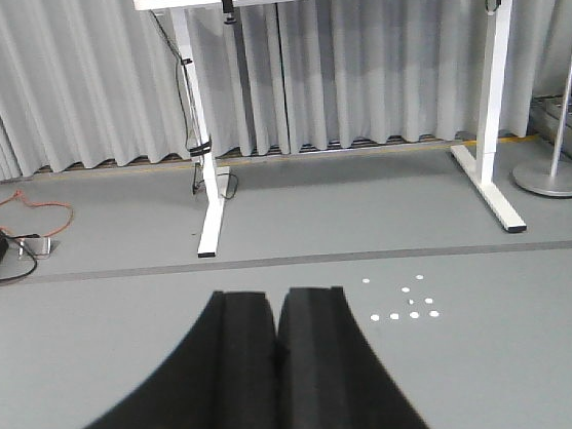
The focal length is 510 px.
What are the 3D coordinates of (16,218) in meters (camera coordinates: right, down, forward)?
(-1.119, 0.014, 2.096)

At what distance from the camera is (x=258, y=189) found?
2126 millimetres

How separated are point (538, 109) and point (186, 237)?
162.4cm

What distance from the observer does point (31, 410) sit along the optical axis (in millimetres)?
1230

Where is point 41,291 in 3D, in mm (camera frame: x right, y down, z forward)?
(-788, 250, 1637)

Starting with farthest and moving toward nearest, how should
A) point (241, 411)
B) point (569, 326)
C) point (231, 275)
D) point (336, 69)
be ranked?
point (336, 69) > point (231, 275) > point (569, 326) > point (241, 411)

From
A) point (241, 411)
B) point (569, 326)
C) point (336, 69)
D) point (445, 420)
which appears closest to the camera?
point (241, 411)

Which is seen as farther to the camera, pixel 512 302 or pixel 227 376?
pixel 512 302

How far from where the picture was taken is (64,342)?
1428 mm

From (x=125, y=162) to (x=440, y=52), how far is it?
150.2cm

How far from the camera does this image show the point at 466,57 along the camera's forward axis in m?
2.179

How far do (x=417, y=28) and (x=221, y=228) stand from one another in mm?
1146

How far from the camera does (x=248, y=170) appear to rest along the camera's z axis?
2.284 metres

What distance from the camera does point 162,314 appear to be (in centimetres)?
149.2

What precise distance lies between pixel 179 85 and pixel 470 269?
1.413 meters

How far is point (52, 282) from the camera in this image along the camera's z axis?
5.503ft

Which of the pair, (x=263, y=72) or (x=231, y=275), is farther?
(x=263, y=72)

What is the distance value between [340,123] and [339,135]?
71 mm

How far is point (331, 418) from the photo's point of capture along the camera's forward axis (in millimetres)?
85

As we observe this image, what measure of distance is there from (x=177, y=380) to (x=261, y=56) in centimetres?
215.1

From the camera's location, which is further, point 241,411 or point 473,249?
point 473,249

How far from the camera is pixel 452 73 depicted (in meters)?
2.168

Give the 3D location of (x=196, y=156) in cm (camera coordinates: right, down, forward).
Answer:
(-33.0, -21.5, 185.7)
